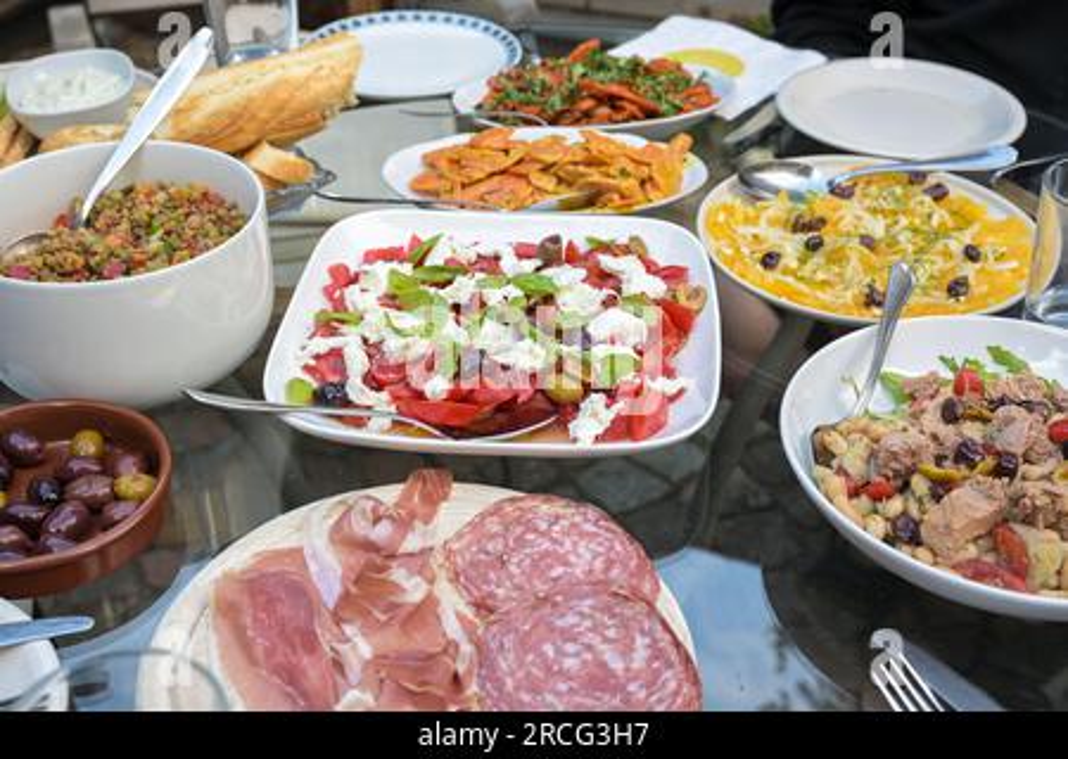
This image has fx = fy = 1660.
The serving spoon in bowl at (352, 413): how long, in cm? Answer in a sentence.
In real life, the serving spoon in bowl at (352, 413) is about 22.2 cm long.

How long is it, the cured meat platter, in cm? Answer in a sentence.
The physical length of the cured meat platter comes to roughly 27.9 cm.

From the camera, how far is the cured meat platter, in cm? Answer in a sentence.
The image puts the cured meat platter at a depth of 93.3 cm.

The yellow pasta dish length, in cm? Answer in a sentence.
End to end, the yellow pasta dish spans about 23.3 cm.

